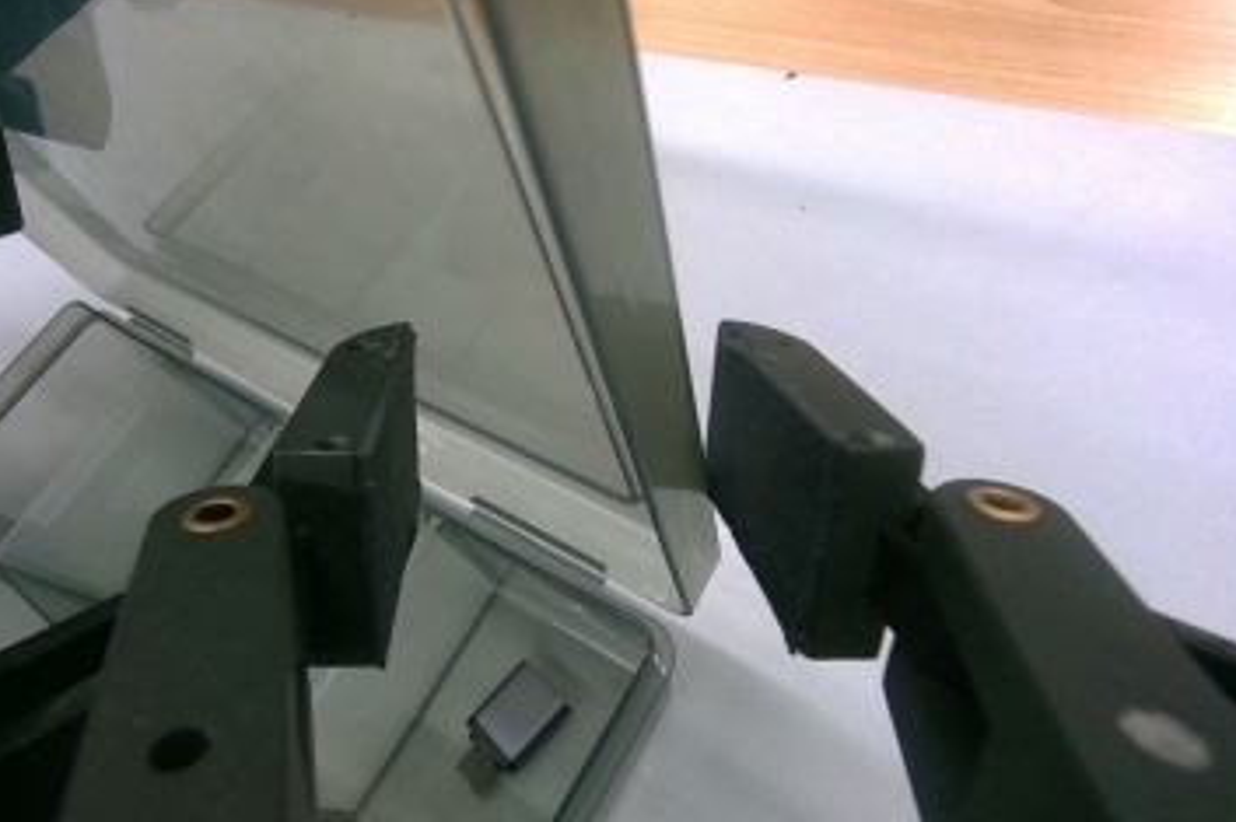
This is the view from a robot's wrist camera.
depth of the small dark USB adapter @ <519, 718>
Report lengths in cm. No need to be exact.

About 16 centimetres

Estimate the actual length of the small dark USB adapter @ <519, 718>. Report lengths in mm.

About 27 millimetres

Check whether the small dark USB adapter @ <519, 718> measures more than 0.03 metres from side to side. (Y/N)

N

